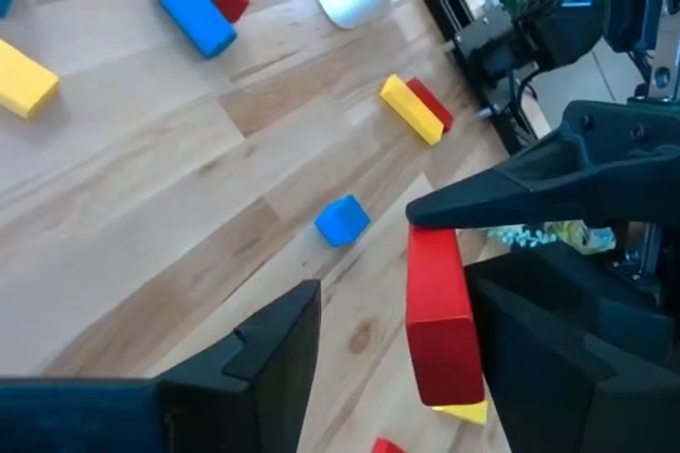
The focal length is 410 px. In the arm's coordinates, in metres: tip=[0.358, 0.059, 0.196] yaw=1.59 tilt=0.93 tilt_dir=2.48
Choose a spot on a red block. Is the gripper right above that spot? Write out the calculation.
Red block: pixel (441, 327)
Where the gripper would land: (401, 301)
Gap right in the picture ≈ -0.007 m, ignoring height (the point only appears right of the landing spot because of the viewpoint)
Gap up in the picture ≈ -0.009 m
Picture right, in the arm's axes = (cos(yaw), sin(yaw)) = (cos(1.59), sin(1.59)) = (-0.019, 1.000)
Picture up, in the arm's axes = (-sin(yaw), cos(yaw)) = (-1.000, -0.019)
Move = gap right × picture right + gap up × picture up = -0.007 × (-0.019, 1.000) + (-0.009) × (-1.000, -0.019) = (0.009, -0.007) m
Target = tip + move = (0.358, 0.059) + (0.009, -0.007) = (0.367, 0.052) m
Distance to move = √(0.009² + (-0.007)²) = 0.011 m
Lined up (within 0.02 m)? 0.011 < 0.02, so yes
